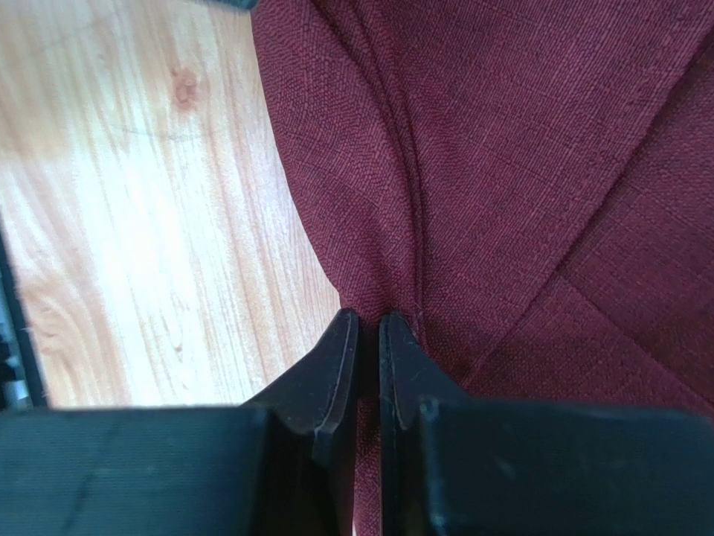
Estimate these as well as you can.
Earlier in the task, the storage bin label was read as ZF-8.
Range to the napkin seen at (x=624, y=224) (inches)? Format: JSON
Answer:
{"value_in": 5.2}
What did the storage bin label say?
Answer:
ZF-8
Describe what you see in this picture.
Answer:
The dark jaws of a gripper are at the edge of a folded dark red cloth lying on a light wood-grain surface.
How much depth separates the point at (x=477, y=234) from the point at (x=163, y=290) (inches)? Format: JSON
Answer:
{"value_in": 2.0}
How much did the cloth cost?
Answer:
Can't tell from the photo.
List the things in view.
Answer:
A dark red folded cloth, a light wood-grain surface, your dark gripper jaws, and a blurry dark object at the left edge.
Which object has the greater depth, the point at (x=88, y=42) or the point at (x=489, y=270)? Format: JSON
Answer:
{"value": "point at (x=88, y=42)"}
